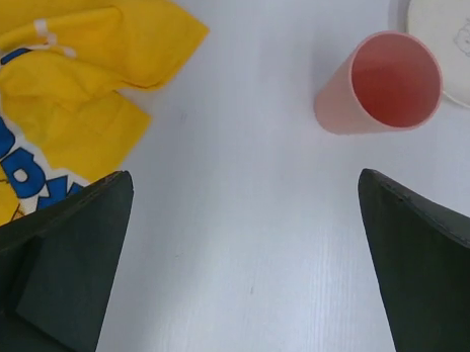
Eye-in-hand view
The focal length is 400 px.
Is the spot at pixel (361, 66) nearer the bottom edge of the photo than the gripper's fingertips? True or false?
False
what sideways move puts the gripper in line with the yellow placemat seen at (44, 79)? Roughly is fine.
195 mm left
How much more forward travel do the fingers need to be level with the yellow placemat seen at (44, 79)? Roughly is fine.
201 mm
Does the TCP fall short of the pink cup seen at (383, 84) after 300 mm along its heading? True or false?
False
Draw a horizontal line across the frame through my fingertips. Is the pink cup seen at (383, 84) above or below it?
Above
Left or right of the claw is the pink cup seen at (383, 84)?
Right
